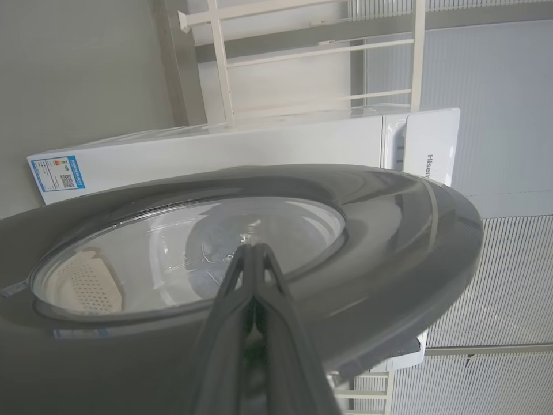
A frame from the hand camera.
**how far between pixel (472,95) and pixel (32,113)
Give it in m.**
1.32 m

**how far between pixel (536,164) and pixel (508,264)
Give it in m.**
0.43 m

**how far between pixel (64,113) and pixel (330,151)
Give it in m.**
0.60 m

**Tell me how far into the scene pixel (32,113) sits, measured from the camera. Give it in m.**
0.52 m

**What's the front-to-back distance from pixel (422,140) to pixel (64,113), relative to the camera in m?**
0.16 m

